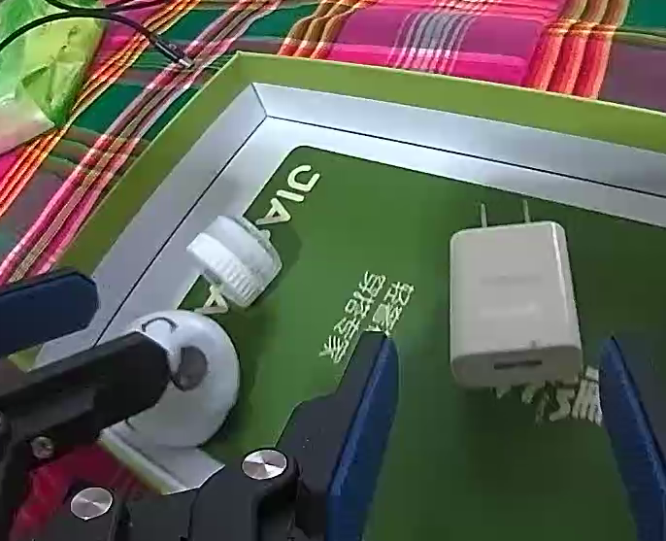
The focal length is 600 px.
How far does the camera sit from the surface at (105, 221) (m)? Roughly 0.202 m.
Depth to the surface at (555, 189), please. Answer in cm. Roughly 18.1 cm.
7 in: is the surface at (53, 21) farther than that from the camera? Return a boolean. True
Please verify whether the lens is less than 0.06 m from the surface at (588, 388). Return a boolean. False
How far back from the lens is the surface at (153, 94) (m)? Roughly 0.306 m.
